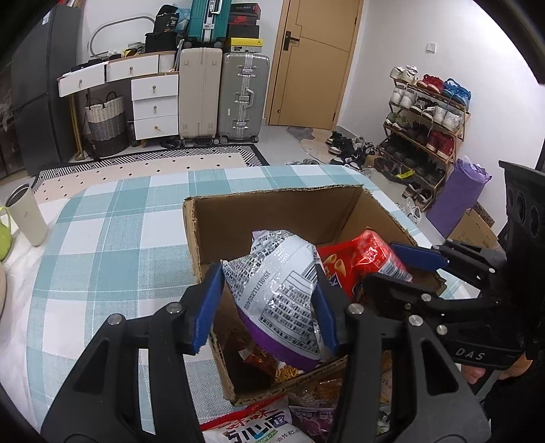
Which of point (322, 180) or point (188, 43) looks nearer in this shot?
point (322, 180)

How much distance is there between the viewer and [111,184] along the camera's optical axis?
32.8 cm

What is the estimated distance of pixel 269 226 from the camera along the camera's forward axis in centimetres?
21.9

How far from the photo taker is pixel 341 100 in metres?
2.131

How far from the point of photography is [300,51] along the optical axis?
1609 mm

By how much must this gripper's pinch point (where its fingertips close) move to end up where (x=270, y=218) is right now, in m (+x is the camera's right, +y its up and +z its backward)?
(0.004, 0.030, -0.081)

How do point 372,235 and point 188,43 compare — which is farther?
point 188,43

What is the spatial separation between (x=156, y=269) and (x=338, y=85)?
2.515m

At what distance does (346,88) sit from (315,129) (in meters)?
0.667

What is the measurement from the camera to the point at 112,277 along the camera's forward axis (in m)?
0.197

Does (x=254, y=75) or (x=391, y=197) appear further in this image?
(x=254, y=75)

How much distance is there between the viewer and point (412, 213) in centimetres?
100.3

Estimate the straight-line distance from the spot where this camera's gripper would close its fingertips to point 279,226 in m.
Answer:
0.096

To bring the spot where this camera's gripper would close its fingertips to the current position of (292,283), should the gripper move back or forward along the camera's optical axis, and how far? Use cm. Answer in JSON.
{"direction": "back", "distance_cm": 3.2}

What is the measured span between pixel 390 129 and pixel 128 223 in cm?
182.8

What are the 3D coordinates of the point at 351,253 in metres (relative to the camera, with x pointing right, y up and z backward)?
(0.067, -0.032, -0.153)

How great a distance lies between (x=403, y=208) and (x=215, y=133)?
1.419 meters

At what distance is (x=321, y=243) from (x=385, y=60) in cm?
224.8

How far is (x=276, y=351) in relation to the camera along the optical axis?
93mm

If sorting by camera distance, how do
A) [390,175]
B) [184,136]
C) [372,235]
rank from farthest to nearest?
[184,136], [390,175], [372,235]

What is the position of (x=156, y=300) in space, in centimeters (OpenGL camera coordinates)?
(-12.0, -9.6, -19.3)

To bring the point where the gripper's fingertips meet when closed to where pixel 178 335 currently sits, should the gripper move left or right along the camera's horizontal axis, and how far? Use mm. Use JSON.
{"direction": "left", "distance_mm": 32}

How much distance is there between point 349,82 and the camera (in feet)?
6.463

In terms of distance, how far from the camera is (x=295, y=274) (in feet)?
0.332

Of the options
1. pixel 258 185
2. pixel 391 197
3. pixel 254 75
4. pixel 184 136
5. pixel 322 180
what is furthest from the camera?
pixel 184 136

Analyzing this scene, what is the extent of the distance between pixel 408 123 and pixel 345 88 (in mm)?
1072

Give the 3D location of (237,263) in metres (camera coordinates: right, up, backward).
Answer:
(-0.016, -0.028, -0.113)
